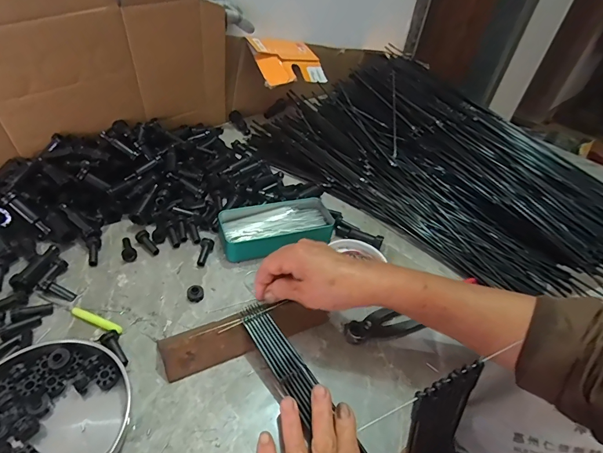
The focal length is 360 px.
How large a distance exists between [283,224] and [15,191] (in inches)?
13.75

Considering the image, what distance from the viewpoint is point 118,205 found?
20.01 inches

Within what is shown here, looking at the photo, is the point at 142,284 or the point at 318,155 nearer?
the point at 142,284

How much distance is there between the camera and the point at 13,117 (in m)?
0.50

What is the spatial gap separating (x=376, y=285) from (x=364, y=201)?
0.26m

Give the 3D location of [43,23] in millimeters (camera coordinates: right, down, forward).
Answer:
(-338, -265, 458)

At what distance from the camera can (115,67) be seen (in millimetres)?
552

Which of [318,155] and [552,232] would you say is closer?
[552,232]

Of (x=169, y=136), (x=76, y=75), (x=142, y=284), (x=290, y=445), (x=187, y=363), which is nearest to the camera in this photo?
(x=290, y=445)

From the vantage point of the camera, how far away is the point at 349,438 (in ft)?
1.02

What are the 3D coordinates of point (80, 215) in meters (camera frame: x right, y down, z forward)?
(-0.298, -0.014, 0.476)

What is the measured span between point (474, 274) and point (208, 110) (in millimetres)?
553

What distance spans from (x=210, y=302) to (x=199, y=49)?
451 millimetres

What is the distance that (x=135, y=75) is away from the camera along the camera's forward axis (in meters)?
0.58

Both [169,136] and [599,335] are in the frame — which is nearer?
[599,335]

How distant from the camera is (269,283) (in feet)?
1.29

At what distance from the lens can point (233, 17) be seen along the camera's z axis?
61.2cm

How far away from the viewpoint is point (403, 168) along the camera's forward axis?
63.1cm

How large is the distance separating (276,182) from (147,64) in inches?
11.28

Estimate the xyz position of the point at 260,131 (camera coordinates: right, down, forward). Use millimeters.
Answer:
(-81, -186, 713)

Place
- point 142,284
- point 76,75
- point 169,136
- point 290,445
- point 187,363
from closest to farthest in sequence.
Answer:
1. point 290,445
2. point 187,363
3. point 142,284
4. point 76,75
5. point 169,136

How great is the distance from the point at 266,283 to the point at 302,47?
59.0 centimetres

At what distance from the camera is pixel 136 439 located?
0.31 m
